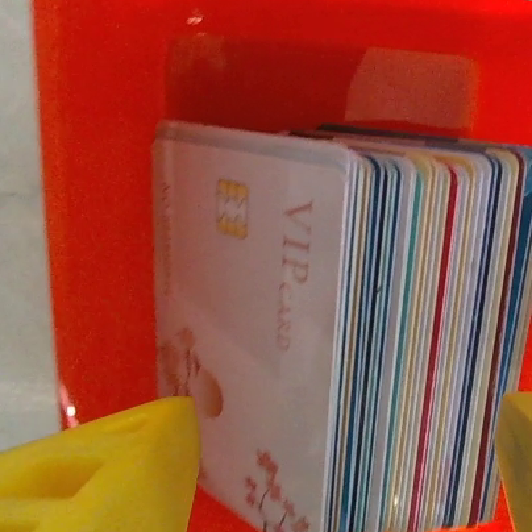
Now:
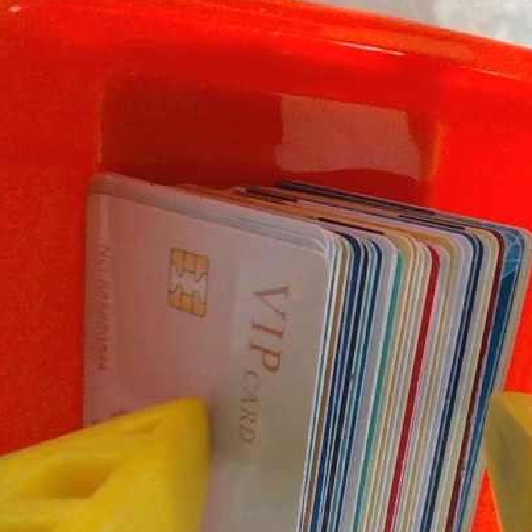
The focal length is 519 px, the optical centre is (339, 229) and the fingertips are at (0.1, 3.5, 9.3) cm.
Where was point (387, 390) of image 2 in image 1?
[414, 304]
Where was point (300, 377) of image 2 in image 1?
[325, 286]
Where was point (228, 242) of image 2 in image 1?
[263, 169]
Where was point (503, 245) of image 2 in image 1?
[523, 164]
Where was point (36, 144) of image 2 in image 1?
[106, 93]
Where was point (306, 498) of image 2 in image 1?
[341, 405]
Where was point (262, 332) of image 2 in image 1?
[292, 247]
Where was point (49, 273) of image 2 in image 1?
[122, 212]
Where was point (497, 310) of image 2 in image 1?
[519, 228]
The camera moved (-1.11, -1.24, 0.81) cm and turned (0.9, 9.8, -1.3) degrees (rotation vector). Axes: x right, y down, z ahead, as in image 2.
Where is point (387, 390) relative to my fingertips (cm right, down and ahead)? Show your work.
Same point in image 1: (414, 304)
Lens distortion: small
Corrected for the turn = (414, 304) rotated by (-0.9, -9.8, 1.3) degrees = (323, 312)
Shift in y = 312 - 390 = -78 px
Pixels from centre = 312 - 229 = 83 px
Depth = (focal length * move down - pixels from centre * move ahead) / shift = (519 * (-1.24) - 83 * 0.81) / (-78) = (-643.56 - 67.23) / (-78) = -710.79 / (-78) = 9.1 cm
Right of the camera = (x - centre x) * depth / focal length = (387 - 339) * 9.1 / 519 = 0.8 cm
Down from the camera = (y - centre y) * depth / focal length = (390 - 229) * 9.1 / 519 = 2.8 cm
Offset = (right, down, depth) - fingertips = (0.8, 2.8, 9.1) - (0.1, 3.5, 9.3) = (0.7, -0.7, -0.2) cm
Between the fingers? yes
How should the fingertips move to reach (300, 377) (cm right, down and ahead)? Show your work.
Same point in image 1: (325, 286)
Lens distortion: small
Corrected for the turn = (325, 286) rotated by (-0.9, -9.8, 1.3) degrees = (233, 294)
Shift in y = 294 - 377 = -83 px
Pixels from centre = 294 - 229 = 65 px
Depth = (focal length * move down - pixels from centre * move ahead) / shift = (519 * (-1.24) - 65 * 0.81) / (-83) = (-643.56 - 52.65) / (-83) = -696.21 / (-83) = 8.4 cm
Right of the camera = (x - centre x) * depth / focal length = (300 - 339) * 8.4 / 519 = -0.6 cm
Down from the camera = (y - centre y) * depth / focal length = (377 - 229) * 8.4 / 519 = 2.4 cm
Offset = (right, down, depth) - fingertips = (-0.6, 2.4, 8.4) - (0.1, 3.5, 9.3) = (-0.7, -1.1, -0.9) cm
Between the fingers? maybe
